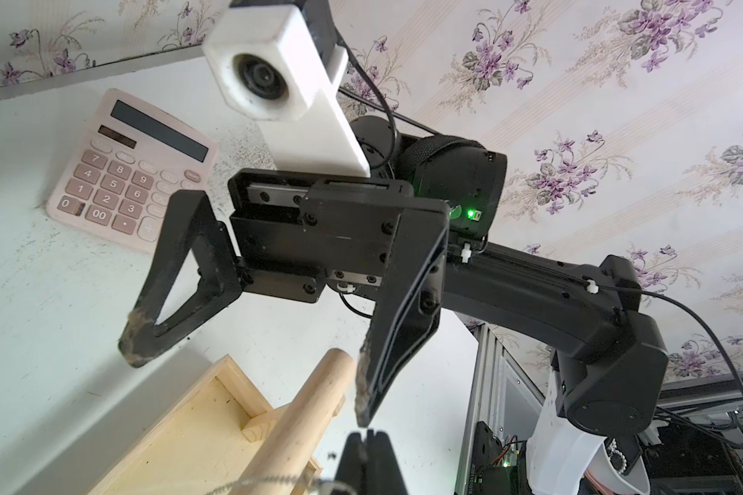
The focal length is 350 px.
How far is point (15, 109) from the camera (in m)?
0.339
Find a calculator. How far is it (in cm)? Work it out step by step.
Pixel: (142, 154)
Opposite edges: (103, 237), (169, 114)
Apparent size = √((169 - 103)² + (237 - 114)²) = 140 px
Real size ≈ 14.7 cm
Depth = focal length × real size / apparent size = 350 × 14.7 / 140 = 36.8 cm
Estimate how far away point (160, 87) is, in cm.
46.4
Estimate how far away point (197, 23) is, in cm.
53.9
